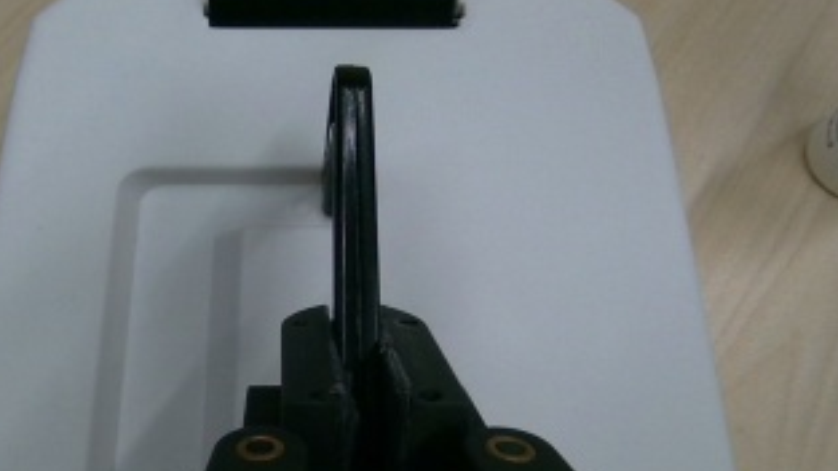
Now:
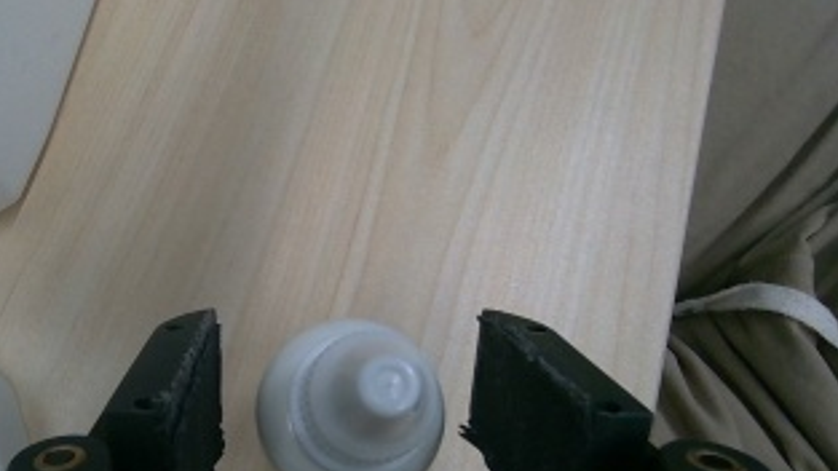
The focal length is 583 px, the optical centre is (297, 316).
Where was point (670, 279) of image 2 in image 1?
out of view
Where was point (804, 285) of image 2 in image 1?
out of view
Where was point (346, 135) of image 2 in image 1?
out of view
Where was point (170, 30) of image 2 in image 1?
out of view
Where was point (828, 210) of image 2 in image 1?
out of view
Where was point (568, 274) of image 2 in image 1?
out of view
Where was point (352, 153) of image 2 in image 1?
out of view
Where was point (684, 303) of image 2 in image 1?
out of view
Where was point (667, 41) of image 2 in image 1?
out of view
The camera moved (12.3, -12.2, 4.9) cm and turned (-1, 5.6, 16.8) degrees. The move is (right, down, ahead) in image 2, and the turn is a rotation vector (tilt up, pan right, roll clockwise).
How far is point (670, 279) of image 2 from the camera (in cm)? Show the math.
Same point in image 1: out of view, so can't triangulate
Depth by eye ≈ 15.1 cm
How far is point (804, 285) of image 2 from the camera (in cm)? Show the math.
Same point in image 1: out of view, so can't triangulate
Depth by eye ≈ 24.5 cm
